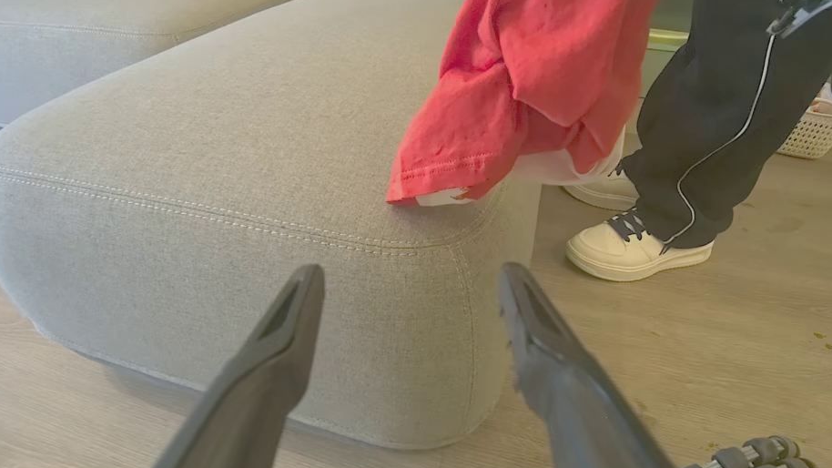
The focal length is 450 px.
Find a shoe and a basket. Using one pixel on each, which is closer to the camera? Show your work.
Shoe: pixel (614, 251), depth ≈ 79.4 cm
Basket: pixel (825, 119), depth ≈ 113.5 cm
Depths: 79.4 < 113.5
Closer: shoe
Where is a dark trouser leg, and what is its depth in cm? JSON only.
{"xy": [700, 101], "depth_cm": 63.7}
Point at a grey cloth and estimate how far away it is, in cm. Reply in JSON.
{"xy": [186, 180], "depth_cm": 36.9}
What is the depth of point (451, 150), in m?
0.28
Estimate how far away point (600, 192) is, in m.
0.98
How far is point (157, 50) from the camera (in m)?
0.76
